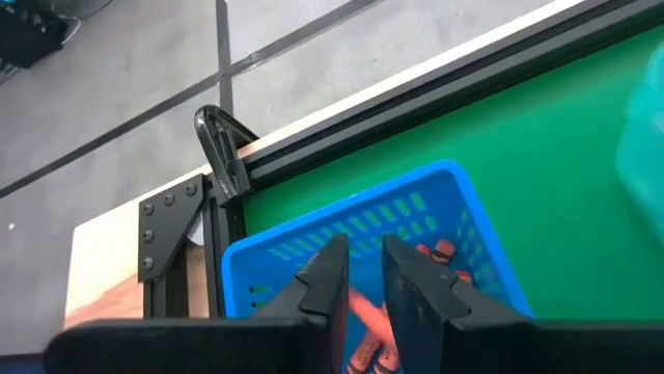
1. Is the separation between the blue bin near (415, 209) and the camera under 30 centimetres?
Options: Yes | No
Yes
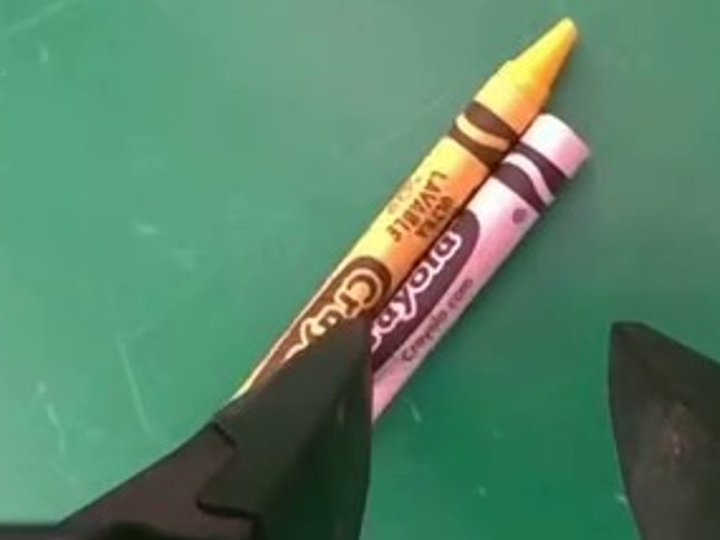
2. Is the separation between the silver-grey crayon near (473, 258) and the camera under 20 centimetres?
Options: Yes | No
Yes
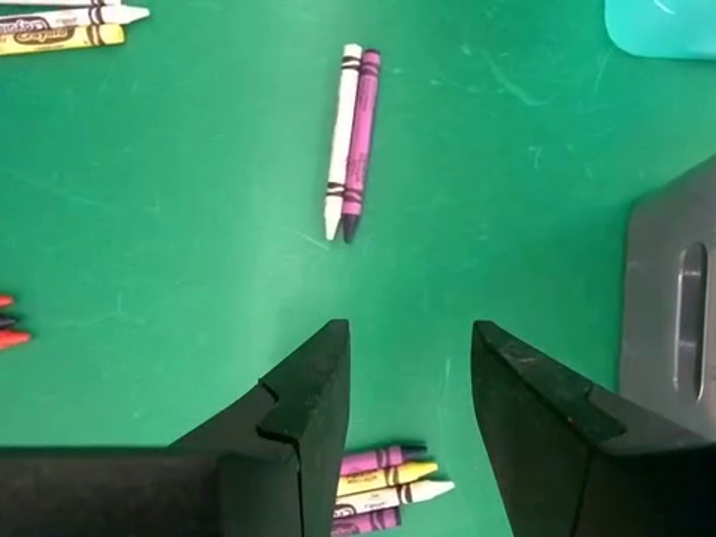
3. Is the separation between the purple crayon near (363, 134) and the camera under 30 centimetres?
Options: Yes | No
Yes
